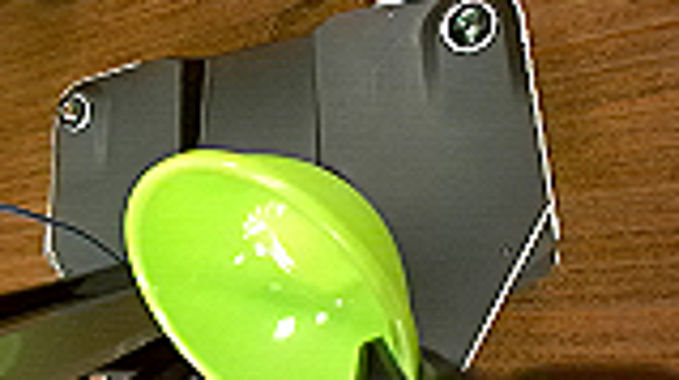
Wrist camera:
How far does the camera sit from the bowl @ (249,271)? 171 mm
camera to the surface at (369,275) distance pls 110 mm
What's the depth of the surface at (181,211) in this frame? 148 mm
between the surface at (296,66) and the surface at (510,190) which is further from camera The surface at (296,66)
What's the distance to the surface at (288,198) from the camera position? 114 mm
camera to the surface at (403,309) distance pls 114 mm
How far away does the surface at (382,194) sit from the point where this was shot? 418 mm
